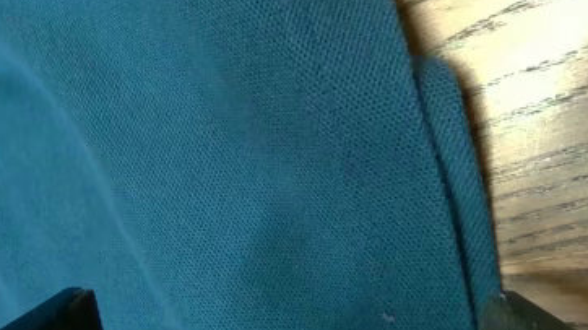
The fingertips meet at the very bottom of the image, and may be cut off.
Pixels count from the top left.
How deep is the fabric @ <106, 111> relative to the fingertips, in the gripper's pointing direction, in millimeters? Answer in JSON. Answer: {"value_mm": 66}
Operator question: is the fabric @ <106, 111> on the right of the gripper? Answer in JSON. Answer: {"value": false}
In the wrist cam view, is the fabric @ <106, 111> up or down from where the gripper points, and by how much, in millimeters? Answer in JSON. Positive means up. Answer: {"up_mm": 12}
